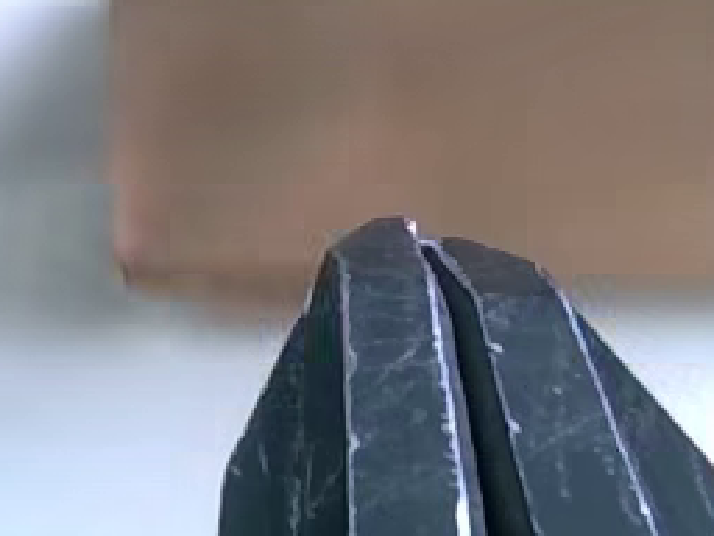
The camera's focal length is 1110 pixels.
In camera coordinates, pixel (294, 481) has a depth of 0.067 m.
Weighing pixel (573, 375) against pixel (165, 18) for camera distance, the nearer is pixel (573, 375).
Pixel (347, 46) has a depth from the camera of 0.176 m.
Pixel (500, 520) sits 0.065 m from the camera.
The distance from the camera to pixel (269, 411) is 0.073 m.
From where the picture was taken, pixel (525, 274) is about 0.081 m away.
